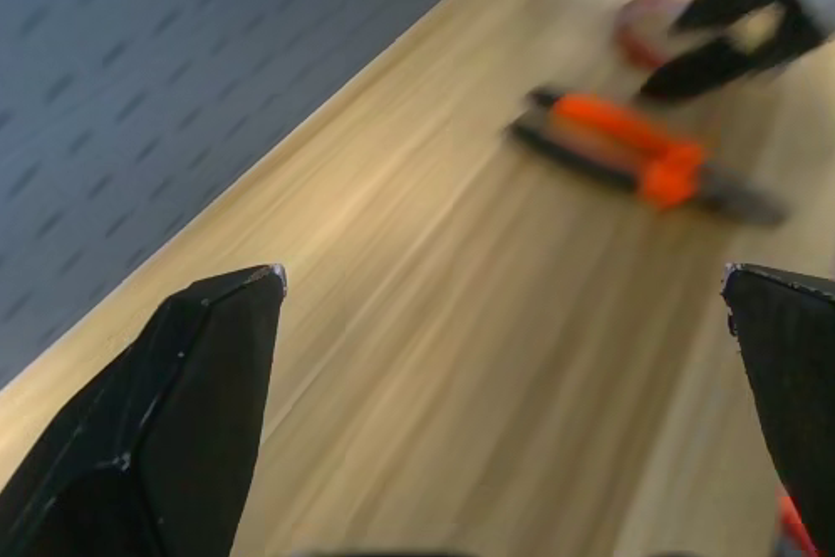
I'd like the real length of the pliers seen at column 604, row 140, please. Best guess, 15.6 cm.
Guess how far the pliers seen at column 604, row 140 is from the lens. 39.1 cm.
